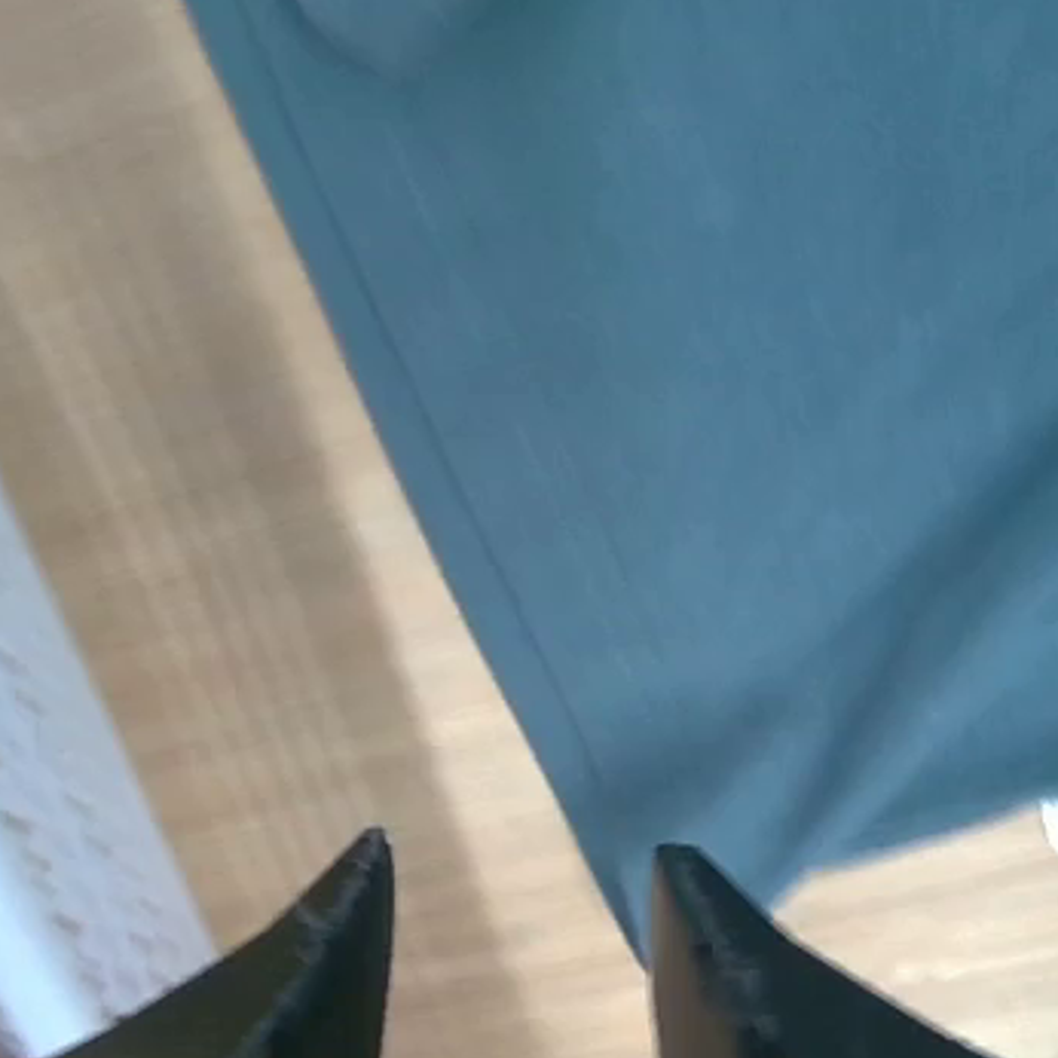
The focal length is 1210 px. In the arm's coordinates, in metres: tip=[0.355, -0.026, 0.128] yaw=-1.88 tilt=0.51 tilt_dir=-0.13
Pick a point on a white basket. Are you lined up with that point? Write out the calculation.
White basket: at (19, 906)
Going straight down, the gripper lands at: (586, 601)
Offset right in the picture ~ -0.074 m
Offset up in the picture ~ -0.017 m
Picture right, in the arm's axes = (cos(yaw), sin(yaw)) = (cos(-1.88), sin(-1.88)) = (-0.304, -0.953)
Picture up, in the arm's axes = (-sin(yaw), cos(yaw)) = (0.953, -0.304)
Move = offset right * picture right + offset up * picture up = -0.074 * (-0.304, -0.953) + (-0.017) * (0.953, -0.304) = (0.006, 0.076) m
New position = tip + move = (0.355, -0.026) + (0.006, 0.076) = (0.361, 0.050) m
Distance to move = sqrt(0.006**2 + 0.076**2) = 0.076 m
Lined up (within 0.02 m)? 0.076 >= 0.02, so no
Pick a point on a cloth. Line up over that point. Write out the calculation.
Cloth: at (943, 395)
Going straight down, the gripper lands at: (586, 601)
Offset right in the picture ~ 0.069 m
Offset up in the picture ~ 0.044 m
Picture right, in the arm's axes = (cos(yaw), sin(yaw)) = (cos(-1.88), sin(-1.88)) = (-0.304, -0.953)
Picture up, in the arm's axes = (-sin(yaw), cos(yaw)) = (0.953, -0.304)
Move = offset right * picture right + offset up * picture up = 0.069 * (-0.304, -0.953) + 0.044 * (0.953, -0.304) = (0.021, -0.079) m
New position = tip + move = (0.355, -0.026) + (0.021, -0.079) = (0.376, -0.105) m
Distance to move = sqrt(0.021**2 + (-0.079)**2) = 0.082 m
Already lined up (within 0.02 m)? 0.082 >= 0.02, so no
